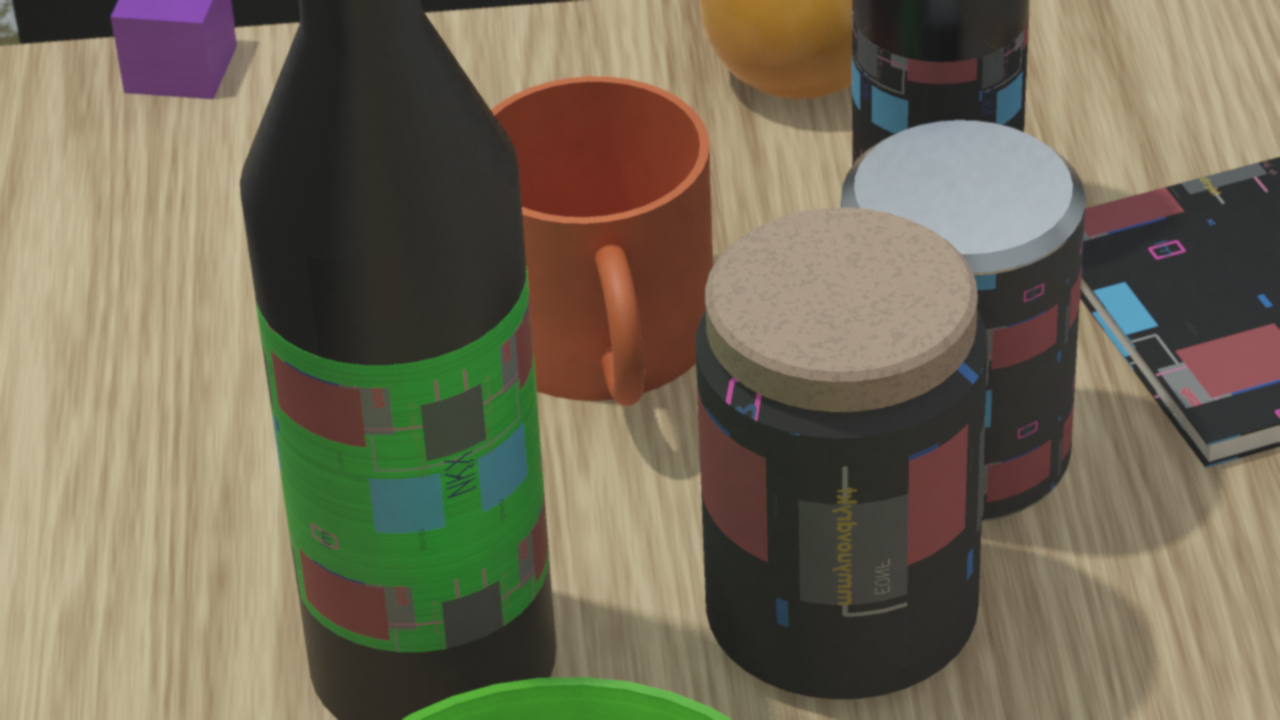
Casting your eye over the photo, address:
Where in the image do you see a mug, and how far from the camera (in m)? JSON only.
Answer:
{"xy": [619, 266], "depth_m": 1.095}

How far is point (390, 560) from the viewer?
983mm

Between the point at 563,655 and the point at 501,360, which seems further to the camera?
the point at 563,655

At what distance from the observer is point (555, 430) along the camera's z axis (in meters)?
1.14

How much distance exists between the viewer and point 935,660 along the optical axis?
1035 millimetres

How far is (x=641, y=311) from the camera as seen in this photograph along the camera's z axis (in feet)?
3.70

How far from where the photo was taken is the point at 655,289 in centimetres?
112.4

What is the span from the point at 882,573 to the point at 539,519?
101mm

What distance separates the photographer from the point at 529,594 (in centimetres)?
101.8

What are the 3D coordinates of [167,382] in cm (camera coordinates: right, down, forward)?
(-15.9, 0.8, 116.4)

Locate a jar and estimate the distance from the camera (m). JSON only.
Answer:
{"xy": [841, 452], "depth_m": 0.967}

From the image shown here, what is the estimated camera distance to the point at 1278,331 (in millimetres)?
1145

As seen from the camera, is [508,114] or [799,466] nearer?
[799,466]

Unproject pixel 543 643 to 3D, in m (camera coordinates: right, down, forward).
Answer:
(-0.029, 0.085, 1.039)

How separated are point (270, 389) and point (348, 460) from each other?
0.108 feet

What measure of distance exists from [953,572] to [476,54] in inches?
14.44

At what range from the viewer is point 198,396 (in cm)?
115.8

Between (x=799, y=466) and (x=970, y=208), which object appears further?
(x=970, y=208)

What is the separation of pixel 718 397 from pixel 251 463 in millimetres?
213
